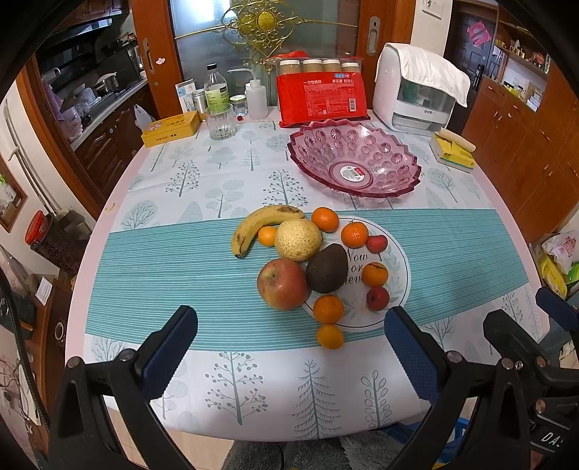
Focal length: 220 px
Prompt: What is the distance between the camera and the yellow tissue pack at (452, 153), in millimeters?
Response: Close to 467mm.

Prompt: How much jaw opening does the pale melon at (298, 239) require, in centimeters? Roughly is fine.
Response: It measures about 7cm.

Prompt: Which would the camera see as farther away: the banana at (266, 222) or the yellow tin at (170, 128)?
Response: The yellow tin is more distant.

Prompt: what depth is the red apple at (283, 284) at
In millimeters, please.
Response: It's about 271mm away.

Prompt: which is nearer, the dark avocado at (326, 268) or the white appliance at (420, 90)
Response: The dark avocado is closest.

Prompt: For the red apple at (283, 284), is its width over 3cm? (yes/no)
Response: yes

